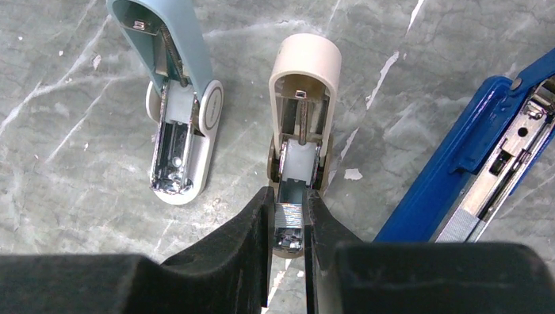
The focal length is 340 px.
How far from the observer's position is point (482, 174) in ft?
0.454

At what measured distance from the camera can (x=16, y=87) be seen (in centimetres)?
19.3

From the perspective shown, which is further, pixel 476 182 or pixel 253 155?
pixel 253 155

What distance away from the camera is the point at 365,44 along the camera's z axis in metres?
0.164

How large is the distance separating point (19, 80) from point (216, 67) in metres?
0.108

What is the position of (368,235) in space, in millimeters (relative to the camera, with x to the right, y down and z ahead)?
(47, 40, 176)

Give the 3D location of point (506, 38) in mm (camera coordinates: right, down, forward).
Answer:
(109, -56, 154)

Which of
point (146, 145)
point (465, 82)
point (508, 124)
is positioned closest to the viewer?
point (508, 124)

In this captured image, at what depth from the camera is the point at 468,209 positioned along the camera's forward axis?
0.460 feet

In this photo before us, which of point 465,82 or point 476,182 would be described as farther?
point 465,82

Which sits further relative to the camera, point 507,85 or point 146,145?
point 146,145

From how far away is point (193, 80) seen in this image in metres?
0.141

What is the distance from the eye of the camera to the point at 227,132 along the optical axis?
0.589ft

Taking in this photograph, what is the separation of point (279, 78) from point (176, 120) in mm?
71

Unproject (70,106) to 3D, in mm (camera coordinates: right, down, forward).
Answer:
(-109, -27, 190)

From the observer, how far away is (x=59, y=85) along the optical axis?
0.621 feet

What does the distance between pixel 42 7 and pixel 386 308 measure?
8.77 inches

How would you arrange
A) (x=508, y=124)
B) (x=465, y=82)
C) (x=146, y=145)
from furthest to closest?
1. (x=146, y=145)
2. (x=465, y=82)
3. (x=508, y=124)

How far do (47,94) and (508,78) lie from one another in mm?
232

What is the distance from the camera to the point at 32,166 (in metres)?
0.197

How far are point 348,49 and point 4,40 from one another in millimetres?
180

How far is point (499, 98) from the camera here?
14.8 centimetres
